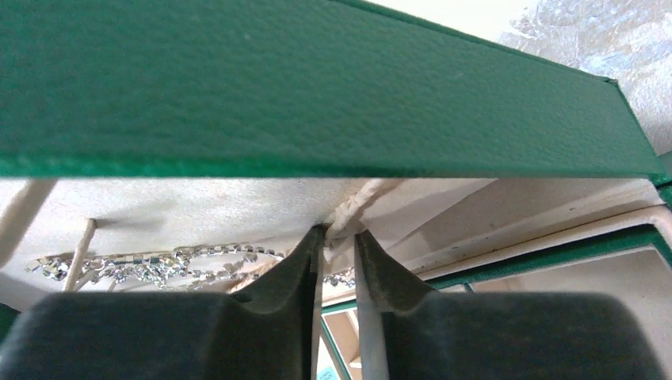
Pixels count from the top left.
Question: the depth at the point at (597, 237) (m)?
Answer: around 0.095 m

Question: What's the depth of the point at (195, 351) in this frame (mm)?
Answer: around 31 mm

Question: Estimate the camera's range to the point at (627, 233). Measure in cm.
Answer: around 8.9 cm

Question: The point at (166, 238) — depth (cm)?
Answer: around 11.3 cm

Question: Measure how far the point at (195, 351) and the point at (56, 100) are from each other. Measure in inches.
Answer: around 1.1 in

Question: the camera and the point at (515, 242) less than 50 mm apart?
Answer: no

